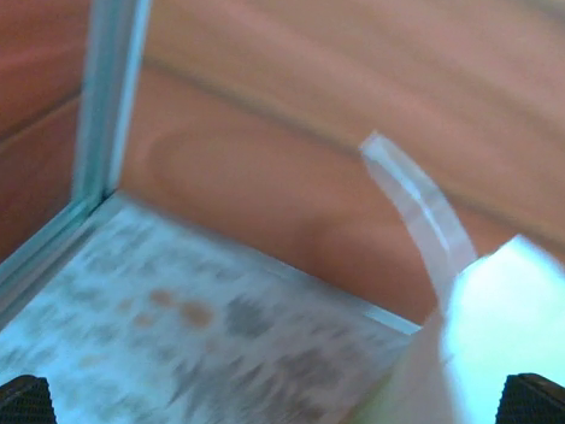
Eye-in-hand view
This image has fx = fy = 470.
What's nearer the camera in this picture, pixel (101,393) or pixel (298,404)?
Should be pixel (101,393).
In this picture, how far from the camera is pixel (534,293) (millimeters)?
The camera is 300 millimetres from pixel (534,293).
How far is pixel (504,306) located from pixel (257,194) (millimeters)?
Estimated: 354 millimetres.
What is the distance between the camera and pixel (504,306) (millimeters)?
About 297 millimetres.
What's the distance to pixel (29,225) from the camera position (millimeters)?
Around 527 millimetres.
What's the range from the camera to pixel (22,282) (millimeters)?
469 millimetres or so.
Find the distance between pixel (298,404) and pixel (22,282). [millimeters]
308 millimetres
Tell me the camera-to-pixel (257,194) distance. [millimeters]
The depth is 595 millimetres.
